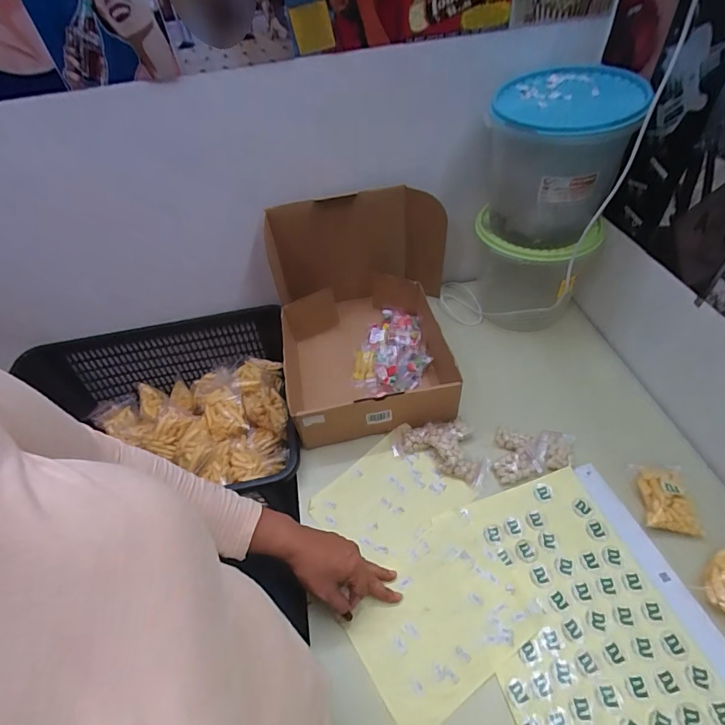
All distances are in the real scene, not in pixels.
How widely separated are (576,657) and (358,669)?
25.1 cm

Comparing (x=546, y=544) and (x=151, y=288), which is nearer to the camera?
(x=546, y=544)

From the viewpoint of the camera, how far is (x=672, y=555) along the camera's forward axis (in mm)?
543

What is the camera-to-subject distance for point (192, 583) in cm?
20.6

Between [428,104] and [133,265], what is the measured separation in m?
0.680

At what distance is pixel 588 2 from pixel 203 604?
0.914 metres

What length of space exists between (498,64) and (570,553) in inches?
32.16

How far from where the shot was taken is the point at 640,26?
613mm

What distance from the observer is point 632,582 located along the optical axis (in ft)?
1.709

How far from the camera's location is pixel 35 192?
66.4 cm

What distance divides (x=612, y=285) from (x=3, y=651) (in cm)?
92.9

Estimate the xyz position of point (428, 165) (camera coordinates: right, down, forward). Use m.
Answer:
(0.180, -0.535, 1.132)

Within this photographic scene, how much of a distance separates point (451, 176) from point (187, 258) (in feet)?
2.508

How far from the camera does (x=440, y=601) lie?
52.5 centimetres

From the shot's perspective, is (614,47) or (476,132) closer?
(614,47)

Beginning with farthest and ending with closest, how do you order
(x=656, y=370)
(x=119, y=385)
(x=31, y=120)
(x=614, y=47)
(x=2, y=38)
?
(x=119, y=385) > (x=656, y=370) > (x=614, y=47) > (x=31, y=120) > (x=2, y=38)

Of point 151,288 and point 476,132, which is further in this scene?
point 476,132

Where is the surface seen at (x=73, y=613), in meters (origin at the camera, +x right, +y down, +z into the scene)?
(-0.113, 0.098, 0.162)

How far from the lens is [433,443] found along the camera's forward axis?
65.4 cm

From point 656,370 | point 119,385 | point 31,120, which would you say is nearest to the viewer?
point 31,120

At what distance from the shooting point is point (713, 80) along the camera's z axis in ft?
1.677

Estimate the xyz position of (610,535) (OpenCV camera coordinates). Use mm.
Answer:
(334, 232, 560)

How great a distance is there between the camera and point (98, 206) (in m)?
0.703
